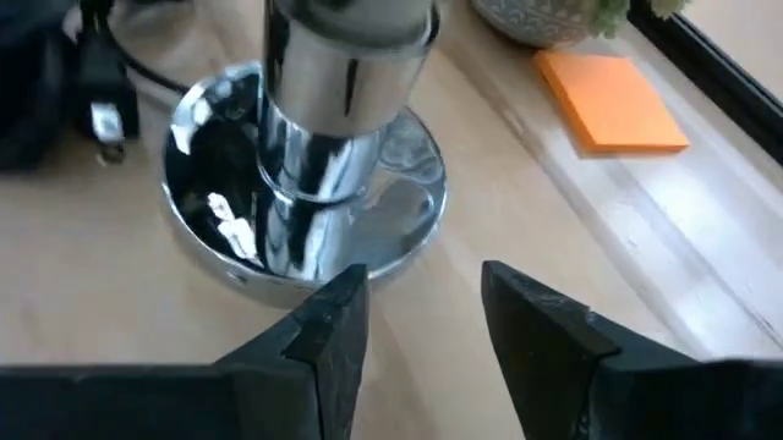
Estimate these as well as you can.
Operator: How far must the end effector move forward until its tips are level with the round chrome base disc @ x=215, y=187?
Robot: 24 millimeters
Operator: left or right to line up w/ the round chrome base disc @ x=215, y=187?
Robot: left
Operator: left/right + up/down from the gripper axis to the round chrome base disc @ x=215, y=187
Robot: left by 65 millimeters / up by 22 millimeters
